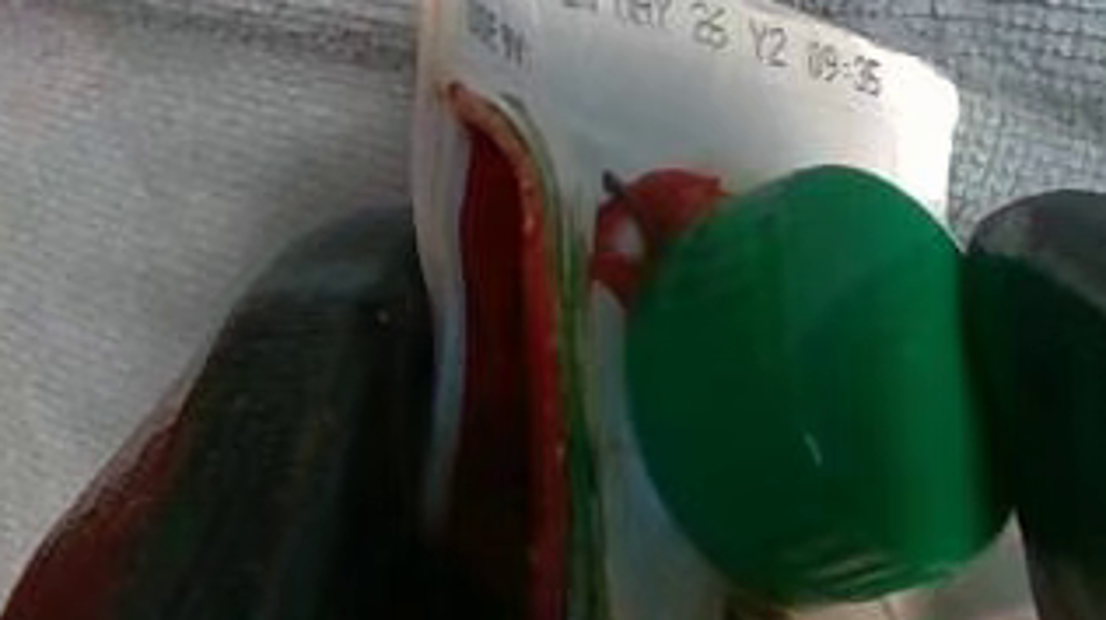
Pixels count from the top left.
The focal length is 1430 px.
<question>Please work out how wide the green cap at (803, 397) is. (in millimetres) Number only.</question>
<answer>21</answer>
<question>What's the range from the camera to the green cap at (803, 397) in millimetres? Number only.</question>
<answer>84</answer>
